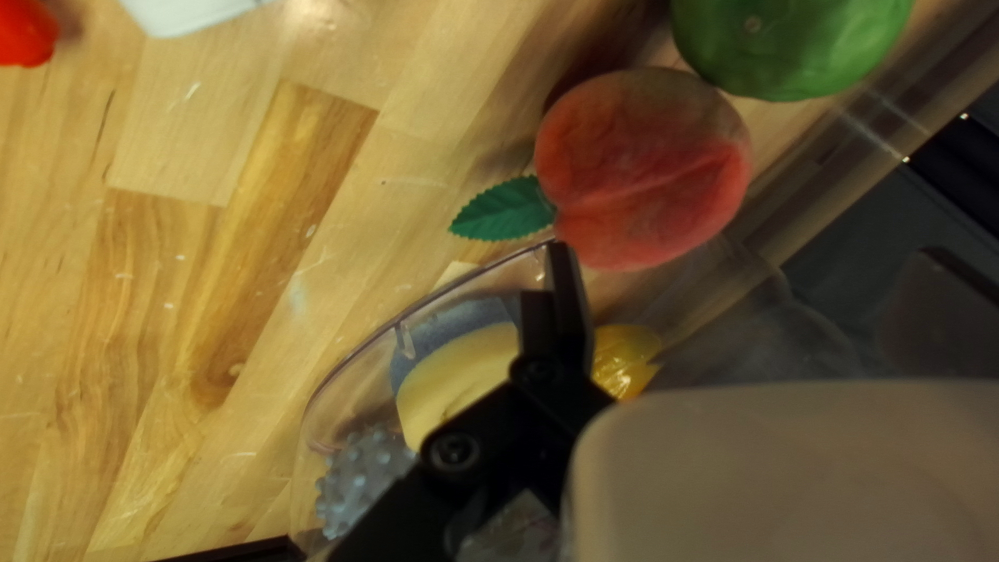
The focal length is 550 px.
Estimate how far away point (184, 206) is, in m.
0.189
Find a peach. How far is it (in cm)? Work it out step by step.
Position in the image: (643, 155)
Edge pixels: (547, 196), (747, 131)
Size in the image = √((747 - 547)² + (196 - 131)²) = 210 px
Physical size ≈ 6.8 cm
Depth = focal length × physical size / size in the image = 550 × 6.8 / 210 = 17.8 cm
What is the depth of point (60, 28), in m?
0.138
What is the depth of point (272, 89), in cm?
17.0
